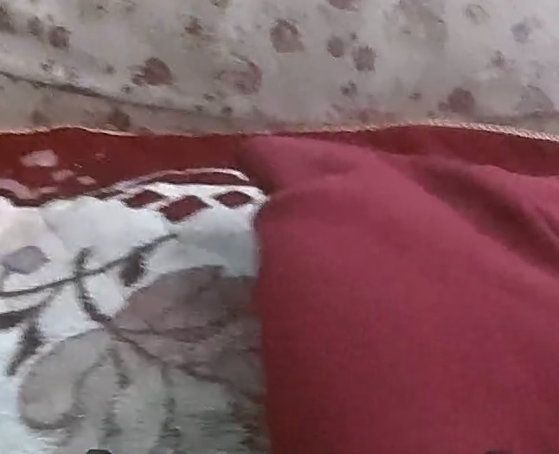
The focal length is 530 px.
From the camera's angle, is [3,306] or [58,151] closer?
[3,306]

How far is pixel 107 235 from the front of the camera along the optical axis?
0.30 meters

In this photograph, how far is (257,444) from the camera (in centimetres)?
18.6

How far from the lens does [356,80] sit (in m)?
0.43

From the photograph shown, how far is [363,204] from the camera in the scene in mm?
195

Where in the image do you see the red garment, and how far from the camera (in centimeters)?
(444, 358), 14.2 centimeters

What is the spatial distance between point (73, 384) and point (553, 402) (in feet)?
0.60

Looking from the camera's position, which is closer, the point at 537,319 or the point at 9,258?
the point at 537,319

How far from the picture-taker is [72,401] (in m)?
0.20

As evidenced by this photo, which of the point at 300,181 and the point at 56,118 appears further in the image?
the point at 56,118

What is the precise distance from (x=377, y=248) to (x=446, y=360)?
49 mm

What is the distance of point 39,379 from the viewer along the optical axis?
20.8cm

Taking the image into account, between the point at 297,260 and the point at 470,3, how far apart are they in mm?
358

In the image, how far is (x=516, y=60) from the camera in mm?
426

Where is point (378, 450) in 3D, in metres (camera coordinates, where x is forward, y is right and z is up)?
(0.122, 0.025, -0.055)

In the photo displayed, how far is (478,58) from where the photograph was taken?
0.43 metres

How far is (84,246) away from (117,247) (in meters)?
0.02

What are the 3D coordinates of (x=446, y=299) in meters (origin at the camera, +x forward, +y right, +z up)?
(0.160, 0.053, -0.022)
